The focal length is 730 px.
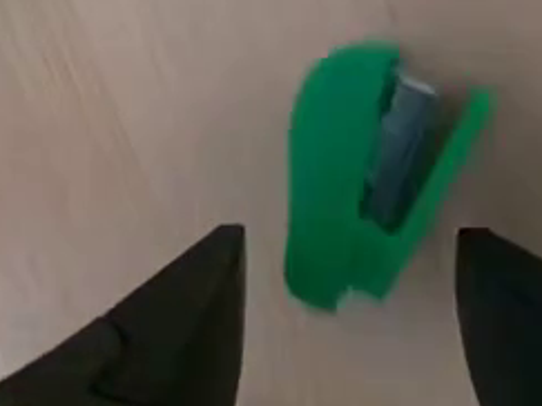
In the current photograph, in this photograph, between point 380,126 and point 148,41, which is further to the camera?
point 148,41

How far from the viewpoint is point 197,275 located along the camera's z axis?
0.087m

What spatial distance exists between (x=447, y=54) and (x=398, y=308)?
0.042m

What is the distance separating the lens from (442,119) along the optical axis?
0.110m

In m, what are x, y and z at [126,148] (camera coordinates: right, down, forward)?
(-0.026, -0.010, 0.130)

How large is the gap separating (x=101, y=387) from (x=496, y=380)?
0.052 metres

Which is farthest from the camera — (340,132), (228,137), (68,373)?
(228,137)

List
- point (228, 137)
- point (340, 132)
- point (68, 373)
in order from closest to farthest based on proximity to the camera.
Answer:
point (68, 373) → point (340, 132) → point (228, 137)

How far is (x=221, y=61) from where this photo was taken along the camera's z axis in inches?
4.73

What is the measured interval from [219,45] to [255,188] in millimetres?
25

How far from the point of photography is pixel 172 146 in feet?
0.416

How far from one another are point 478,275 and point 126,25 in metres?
0.072

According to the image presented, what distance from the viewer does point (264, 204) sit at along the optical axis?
0.406 ft

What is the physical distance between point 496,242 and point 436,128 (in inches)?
0.82

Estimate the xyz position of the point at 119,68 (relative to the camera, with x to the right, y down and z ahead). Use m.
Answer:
(-0.027, -0.024, 0.127)

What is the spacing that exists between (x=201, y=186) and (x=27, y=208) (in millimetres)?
37

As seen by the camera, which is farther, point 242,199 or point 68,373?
point 242,199

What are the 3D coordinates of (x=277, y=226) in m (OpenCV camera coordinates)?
(0.001, 0.004, 0.124)

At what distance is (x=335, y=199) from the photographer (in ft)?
0.333

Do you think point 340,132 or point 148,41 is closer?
point 340,132

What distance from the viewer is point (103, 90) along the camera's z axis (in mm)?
129

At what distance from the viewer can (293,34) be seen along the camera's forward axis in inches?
4.53

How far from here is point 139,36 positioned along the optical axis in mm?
124
